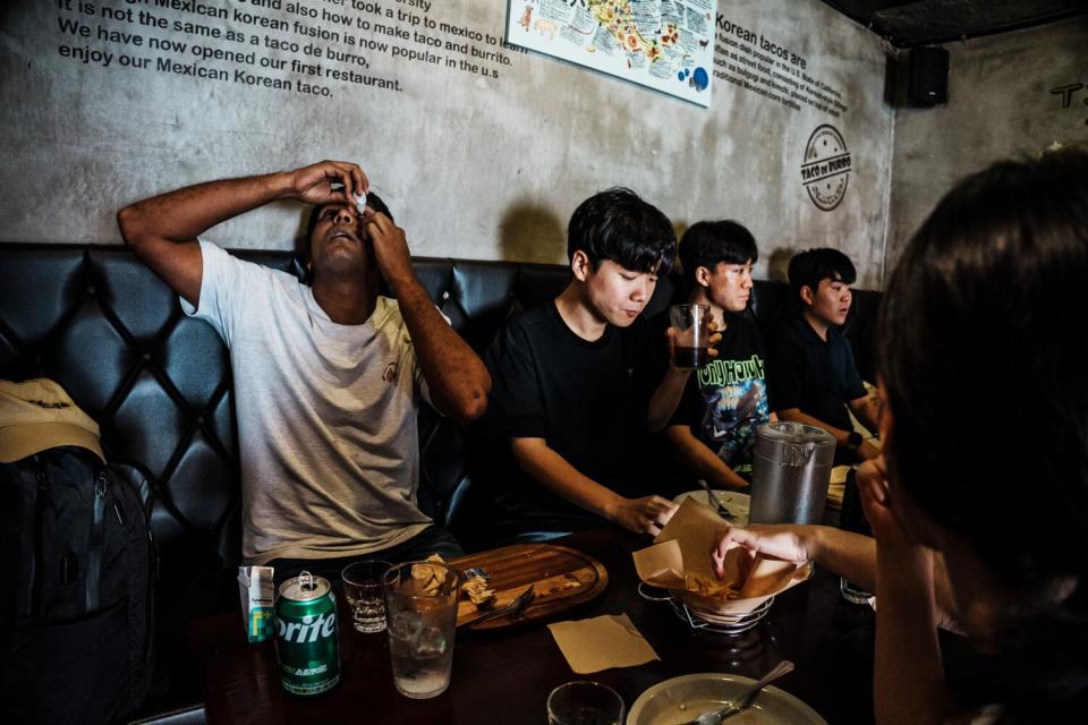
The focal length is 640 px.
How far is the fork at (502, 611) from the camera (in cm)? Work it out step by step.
Edges: (460, 629), (534, 588)
Physical span ≈ 13.0 cm
Apparent span = √((534 − 460)² + (629 − 588)²) = 85 px
Depth = focal length × physical span ÷ apparent span = 640 × 13.0 ÷ 85 = 97.9 cm
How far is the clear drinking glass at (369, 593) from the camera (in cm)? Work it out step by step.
Edges: (367, 560), (361, 633)
Physical span ≈ 11.4 cm
Apparent span = √((367 − 361)² + (633 − 560)²) = 73 px
Depth = focal length × physical span ÷ apparent span = 640 × 11.4 ÷ 73 = 99.9 cm
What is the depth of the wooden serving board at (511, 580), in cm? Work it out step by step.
Edges: (458, 605), (607, 571)
Physical span ≈ 26.2 cm
Apparent span = √((607 − 458)² + (605 − 571)²) = 153 px
Depth = focal length × physical span ÷ apparent span = 640 × 26.2 ÷ 153 = 109.6 cm
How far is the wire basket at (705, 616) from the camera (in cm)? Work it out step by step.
Edges: (637, 591), (773, 604)
Physical span ≈ 20.7 cm
Apparent span = √((773 − 637)² + (604 − 591)²) = 137 px
Depth = focal length × physical span ÷ apparent span = 640 × 20.7 ÷ 137 = 96.7 cm
